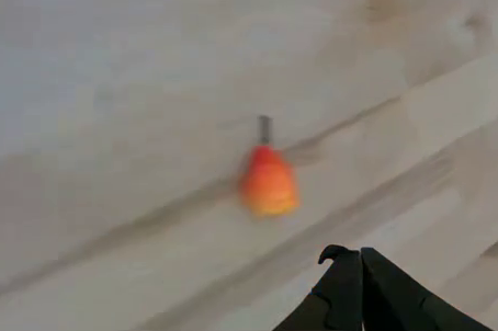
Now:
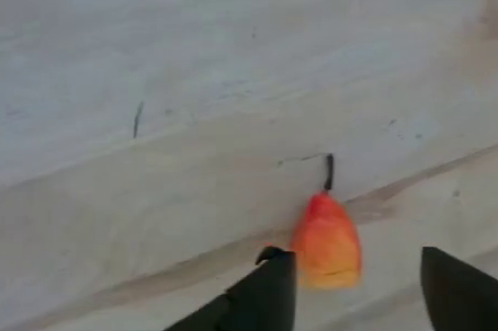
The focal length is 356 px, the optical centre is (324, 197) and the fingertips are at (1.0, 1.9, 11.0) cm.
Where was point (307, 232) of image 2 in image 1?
[254, 175]
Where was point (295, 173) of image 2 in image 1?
[239, 133]
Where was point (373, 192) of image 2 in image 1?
[302, 141]
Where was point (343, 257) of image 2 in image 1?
[284, 191]
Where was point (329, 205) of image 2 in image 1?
[270, 153]
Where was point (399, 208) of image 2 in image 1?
[323, 153]
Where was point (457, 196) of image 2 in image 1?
[364, 140]
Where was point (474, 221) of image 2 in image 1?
[377, 159]
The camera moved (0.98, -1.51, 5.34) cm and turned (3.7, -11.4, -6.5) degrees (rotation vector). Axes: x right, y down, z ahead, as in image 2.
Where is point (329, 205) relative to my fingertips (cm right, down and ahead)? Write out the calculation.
Same point in image 1: (270, 153)
Lens distortion: small
Corrected for the turn = (270, 153) rotated by (-3.7, 11.4, 6.5) degrees = (345, 175)
Parallax in y = 175 - 205 = -30 px
Pixels from centre = 175 - 197 = -22 px
Depth = (focal length * move down - pixels from centre * move ahead) / parallax = (356 * (-1.51) - (-22) * 5.34) / (-30) = (-537.56 - (-117.48)) / (-30) = -420.08 / (-30) = 14.0 cm
Right of the camera = (x - centre x) * depth / focal length = (329 - 324) * 14.0 / 356 = 0.2 cm
Down from the camera = (y - centre y) * depth / focal length = (205 - 197) * 14.0 / 356 = 0.3 cm
Offset = (right, down, depth) - fingertips = (0.2, 0.3, 14.0) - (1.0, 1.9, 11.0) = (-0.8, -1.6, 3.0) cm
Between the fingers? no
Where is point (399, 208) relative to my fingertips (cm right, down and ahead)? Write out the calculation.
Same point in image 1: (323, 153)
Lens distortion: small
Corrected for the turn = (323, 153) rotated by (-3.7, 11.4, 6.5) degrees = (398, 180)
Parallax in y = 180 - 208 = -28 px
Pixels from centre = 180 - 197 = -17 px
Depth = (focal length * move down - pixels from centre * move ahead) / parallax = (356 * (-1.51) - (-17) * 5.34) / (-28) = (-537.56 - (-90.78)) / (-28) = -446.78 / (-28) = 16.0 cm
Right of the camera = (x - centre x) * depth / focal length = (399 - 324) * 16.0 / 356 = 3.4 cm
Down from the camera = (y - centre y) * depth / focal length = (208 - 197) * 16.0 / 356 = 0.5 cm
Offset = (right, down, depth) - fingertips = (3.4, 0.5, 16.0) - (1.0, 1.9, 11.0) = (2.4, -1.4, 5.0) cm
Between the fingers? no
